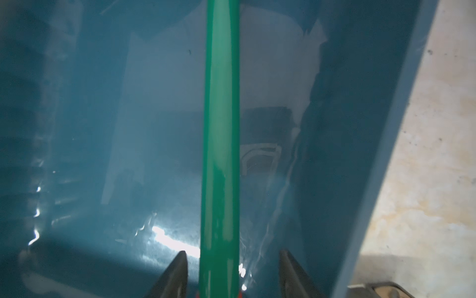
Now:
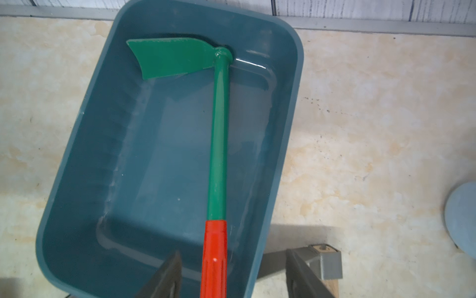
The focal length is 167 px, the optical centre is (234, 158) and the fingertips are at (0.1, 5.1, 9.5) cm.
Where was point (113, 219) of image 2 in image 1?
[50, 245]
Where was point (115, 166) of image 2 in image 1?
[34, 157]
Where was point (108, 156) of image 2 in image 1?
[14, 141]
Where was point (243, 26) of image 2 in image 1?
out of view
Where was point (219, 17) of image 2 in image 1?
out of view
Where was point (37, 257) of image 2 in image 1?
out of view
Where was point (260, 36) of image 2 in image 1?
out of view
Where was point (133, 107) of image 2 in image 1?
[45, 39]
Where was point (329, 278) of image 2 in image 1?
out of view
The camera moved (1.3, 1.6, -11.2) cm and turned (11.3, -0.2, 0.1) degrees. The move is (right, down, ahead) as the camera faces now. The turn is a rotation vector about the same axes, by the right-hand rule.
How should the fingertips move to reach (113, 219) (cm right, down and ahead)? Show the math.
Match in image 1: (50, 245)
Lens distortion: small
Corrected for the turn = (50, 245) rotated by (-11.3, 0.2, -0.1) degrees = (26, 292)
Shift in x = 26 − 113 = -87 px
Pixels from centre = 26 − 234 = -208 px
Depth = (focal length × move right − pixels from centre × move ahead) ÷ shift = (167 × 1.3 − (-208) × (-11.2)) ÷ (-87) = (217.1 − 2329.6) ÷ (-87) = -2112.5 ÷ (-87) = 24.3 cm
Right of the camera ≈ -17.7 cm
Down from the camera ≈ 8.3 cm
From the fingertips = (right, down, depth) − fingertips = (-17.7, 8.3, 24.3) − (0.1, 5.1, 9.5) = (-17.8, 3.2, 14.8) cm
Between the fingers? no
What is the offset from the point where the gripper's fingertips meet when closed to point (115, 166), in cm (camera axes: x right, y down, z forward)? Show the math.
Match in image 1: (34, 157)
Lens distortion: small
Corrected for the turn = (34, 157) rotated by (-11.3, 0.2, -0.1) degrees = (32, 191)
Shift in x = 32 − 115 = -83 px
Pixels from centre = 32 − 234 = -202 px
Depth = (focal length × move right − pixels from centre × move ahead) ÷ shift = (167 × 1.3 − (-202) × (-11.2)) ÷ (-83) = (217.1 − 2262.4) ÷ (-83) = -2045.3 ÷ (-83) = 24.6 cm
Right of the camera = (x − centre x) × depth ÷ focal length = (115 − 234) × 24.6 ÷ 167 = -17.5 cm
Down from the camera = (y − centre y) × depth ÷ focal length = (166 − 158) × 24.6 ÷ 167 = 1.2 cm
From the fingertips = (right, down, depth) − fingertips = (-17.5, 1.2, 24.6) − (0.1, 5.1, 9.5) = (-17.6, -3.9, 15.1) cm
Between the fingers? no
